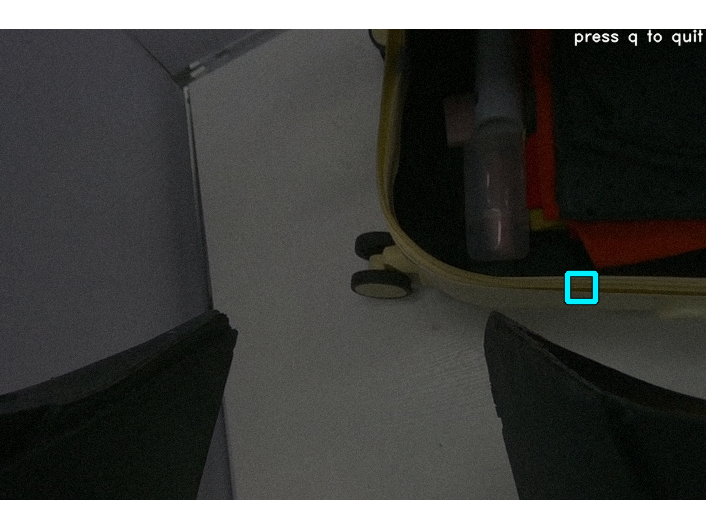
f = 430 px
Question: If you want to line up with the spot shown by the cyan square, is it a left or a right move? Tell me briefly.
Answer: Easy: right.

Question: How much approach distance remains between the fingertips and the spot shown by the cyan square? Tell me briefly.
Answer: It's 68 mm.

